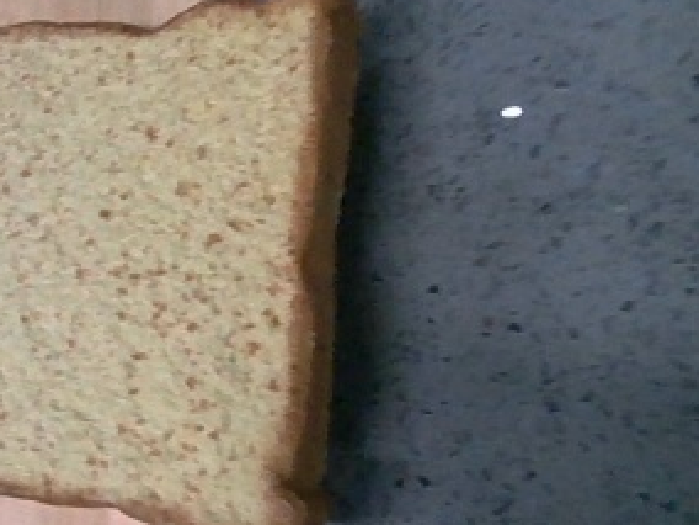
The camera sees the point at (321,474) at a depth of 0.194 m.
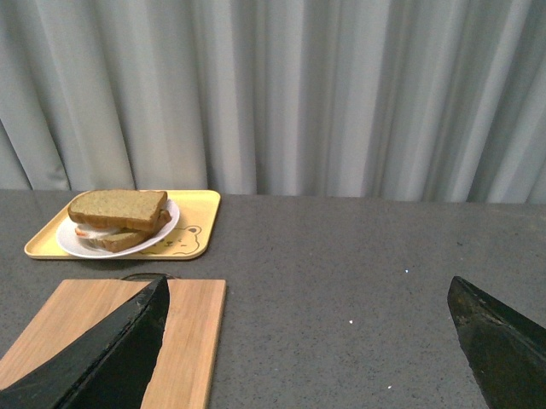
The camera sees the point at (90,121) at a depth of 0.660 m.
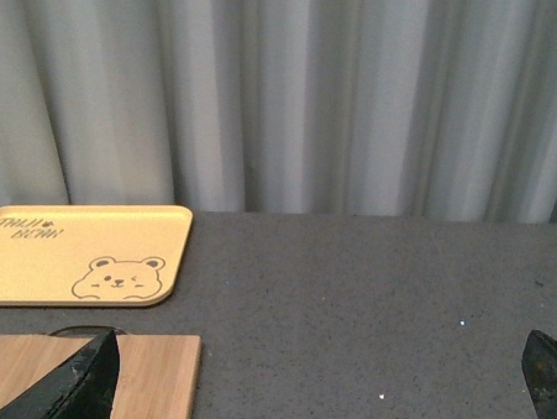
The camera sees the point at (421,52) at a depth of 0.646 m.
